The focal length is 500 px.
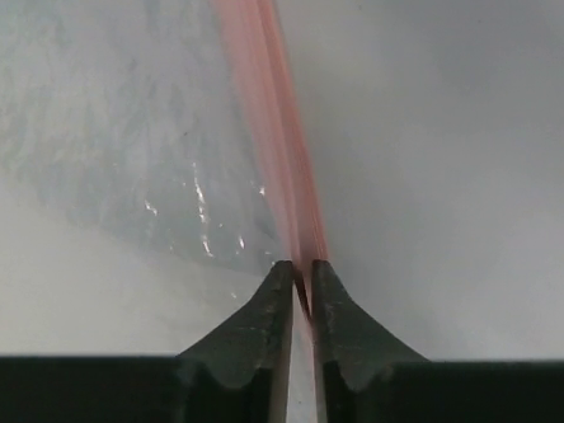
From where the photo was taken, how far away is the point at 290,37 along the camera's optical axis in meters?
0.14

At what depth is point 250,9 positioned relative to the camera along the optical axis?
0.14 m

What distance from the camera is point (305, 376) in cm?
12.6

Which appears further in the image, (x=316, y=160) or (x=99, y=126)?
(x=99, y=126)

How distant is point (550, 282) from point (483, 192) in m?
0.03

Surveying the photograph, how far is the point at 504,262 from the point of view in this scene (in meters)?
0.14

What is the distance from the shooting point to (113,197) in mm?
175

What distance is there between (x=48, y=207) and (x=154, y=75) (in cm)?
6.9

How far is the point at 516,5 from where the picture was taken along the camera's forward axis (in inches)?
4.68

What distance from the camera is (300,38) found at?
0.14 m

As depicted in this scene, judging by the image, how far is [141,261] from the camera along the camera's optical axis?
0.18m

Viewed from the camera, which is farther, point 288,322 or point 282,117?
point 282,117

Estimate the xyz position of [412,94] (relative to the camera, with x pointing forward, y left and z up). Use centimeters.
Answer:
(13.2, -3.5, 3.2)

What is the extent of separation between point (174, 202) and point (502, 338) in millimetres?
111

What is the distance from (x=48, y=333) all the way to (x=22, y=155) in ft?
0.24

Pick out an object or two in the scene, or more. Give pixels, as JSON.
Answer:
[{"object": "clear zip-top bag", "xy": [113, 120]}]

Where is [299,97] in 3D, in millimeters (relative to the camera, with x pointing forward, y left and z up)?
(142, -5, 33)

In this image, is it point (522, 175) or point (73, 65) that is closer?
point (522, 175)
